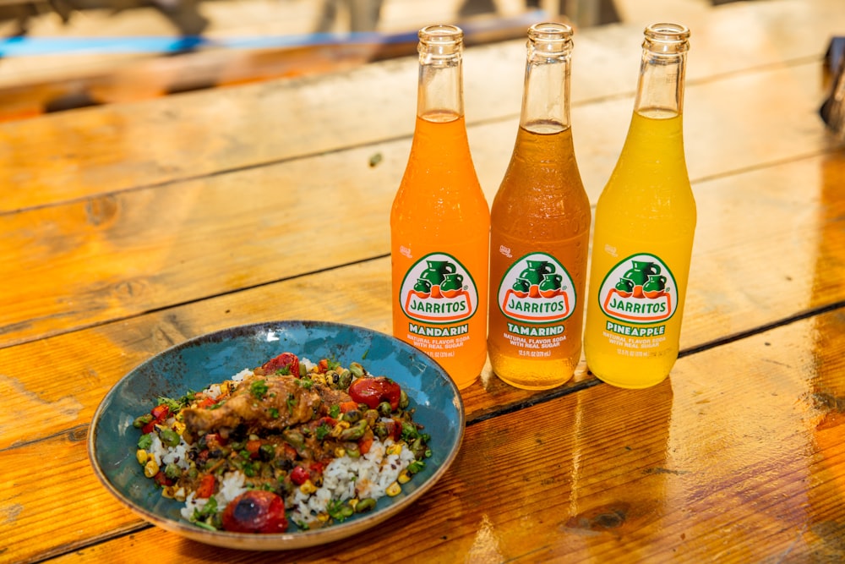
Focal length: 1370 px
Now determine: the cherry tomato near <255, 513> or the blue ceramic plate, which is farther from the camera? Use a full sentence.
Depth comparison of the cherry tomato near <255, 513> and the blue ceramic plate: the farther is the blue ceramic plate.
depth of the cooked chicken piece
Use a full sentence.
The distance from the camera to the cooked chicken piece is 0.789 metres.
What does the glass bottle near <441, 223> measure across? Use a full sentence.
The breadth of the glass bottle near <441, 223> is about 0.063 metres.
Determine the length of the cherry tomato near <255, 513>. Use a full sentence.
The longest side of the cherry tomato near <255, 513> is approximately 0.034 metres.
